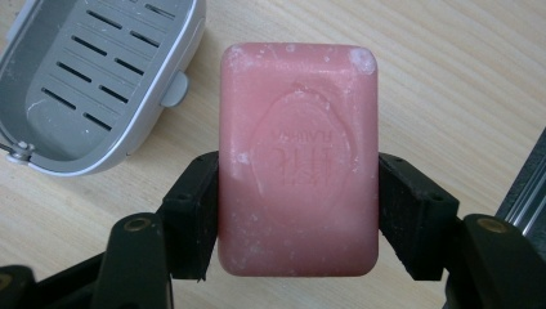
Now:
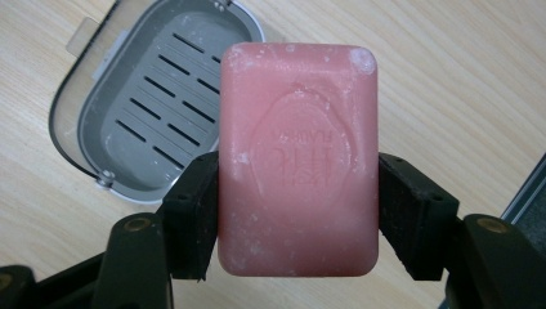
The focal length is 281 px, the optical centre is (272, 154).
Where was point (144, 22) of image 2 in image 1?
out of view
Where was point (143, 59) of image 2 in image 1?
[70, 18]
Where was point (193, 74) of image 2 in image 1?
[126, 26]
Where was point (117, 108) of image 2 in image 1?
[43, 75]
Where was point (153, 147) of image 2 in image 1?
[84, 114]
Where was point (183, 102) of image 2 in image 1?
[115, 59]
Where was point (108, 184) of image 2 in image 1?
[26, 158]
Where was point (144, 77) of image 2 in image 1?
[72, 37]
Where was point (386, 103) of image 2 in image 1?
hidden
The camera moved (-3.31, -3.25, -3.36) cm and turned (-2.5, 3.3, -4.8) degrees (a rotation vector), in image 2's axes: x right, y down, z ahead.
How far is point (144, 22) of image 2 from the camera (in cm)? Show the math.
In image 1: out of view, so can't triangulate
Depth by eye: about 17.1 cm
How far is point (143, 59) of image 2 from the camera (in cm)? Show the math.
In image 1: (70, 18)
Lens distortion: small
Corrected for the turn = (70, 18) rotated by (2.5, -3.3, 4.8) degrees = (53, -22)
Shift in x = 53 - 143 = -90 px
Pixels from centre = 53 - 272 = -219 px
Depth = (focal length * move right - pixels from centre * move ahead) / shift = (281 * (-3.31) - (-219) * (-3.36)) / (-90) = (-930.11 - 735.84) / (-90) = -1665.95 / (-90) = 18.5 cm
